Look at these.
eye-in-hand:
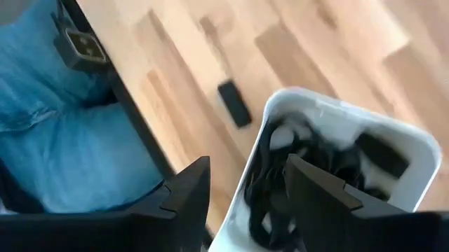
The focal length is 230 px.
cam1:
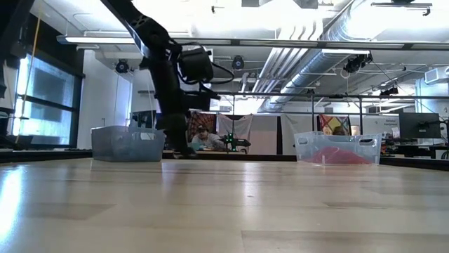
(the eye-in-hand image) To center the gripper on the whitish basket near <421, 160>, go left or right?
It's right for the whitish basket near <421, 160>.
